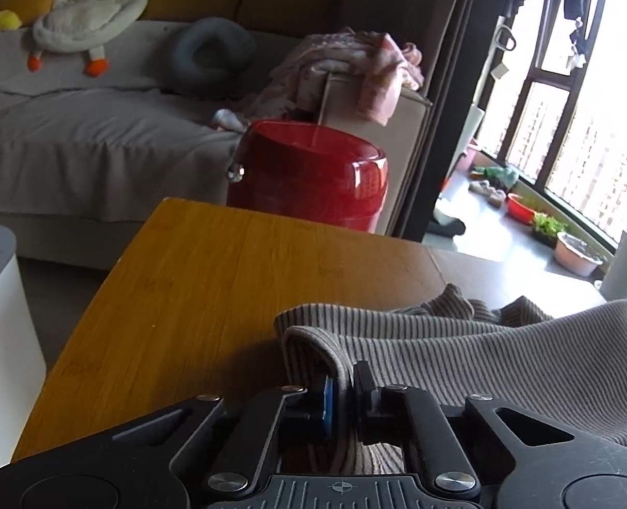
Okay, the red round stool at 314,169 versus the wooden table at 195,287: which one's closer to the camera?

wooden table

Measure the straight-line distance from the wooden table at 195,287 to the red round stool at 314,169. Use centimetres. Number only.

32.5

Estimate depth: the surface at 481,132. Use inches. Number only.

146.0

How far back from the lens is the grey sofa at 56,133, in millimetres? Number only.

776

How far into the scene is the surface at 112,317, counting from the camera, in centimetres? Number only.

21.4

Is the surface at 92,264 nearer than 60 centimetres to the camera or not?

No

